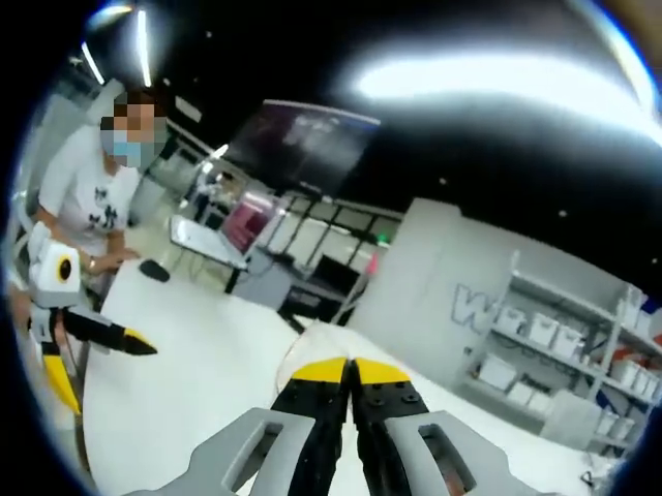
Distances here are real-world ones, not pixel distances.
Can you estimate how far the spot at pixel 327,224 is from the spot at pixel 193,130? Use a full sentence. The Euclidean distance from the spot at pixel 193,130 to the spot at pixel 327,224 measures 4.59m.
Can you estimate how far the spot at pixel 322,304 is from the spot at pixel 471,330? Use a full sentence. The Euclidean distance from the spot at pixel 471,330 to the spot at pixel 322,304 measures 1.91m.
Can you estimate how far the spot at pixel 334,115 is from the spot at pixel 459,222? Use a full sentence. The Euclidean distance from the spot at pixel 459,222 to the spot at pixel 334,115 measures 2.75m.
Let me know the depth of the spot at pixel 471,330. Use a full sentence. From the lens, the spot at pixel 471,330 is about 2.27m away.
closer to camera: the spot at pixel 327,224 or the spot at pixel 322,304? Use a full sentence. Depth-wise, of the spot at pixel 327,224 and the spot at pixel 322,304, the nearer is the spot at pixel 322,304.
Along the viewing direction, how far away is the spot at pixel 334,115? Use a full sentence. The estimated depth of the spot at pixel 334,115 from the camera is 0.68m.
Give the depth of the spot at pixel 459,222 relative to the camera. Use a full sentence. The range from the camera to the spot at pixel 459,222 is 2.84m.
